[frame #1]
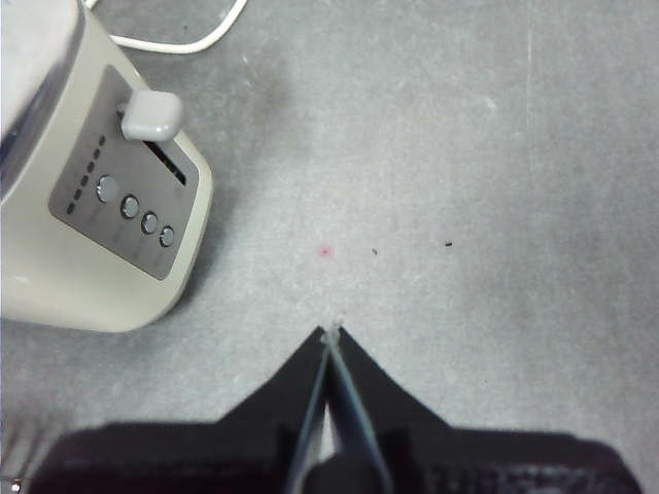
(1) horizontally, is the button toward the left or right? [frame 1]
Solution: Left
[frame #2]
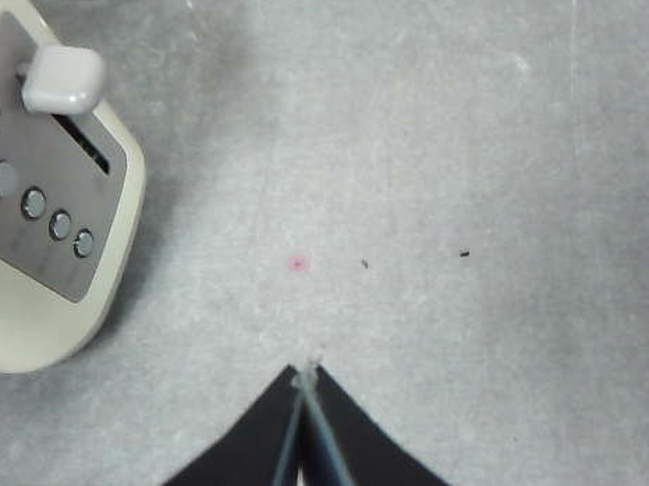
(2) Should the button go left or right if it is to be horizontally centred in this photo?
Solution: Right
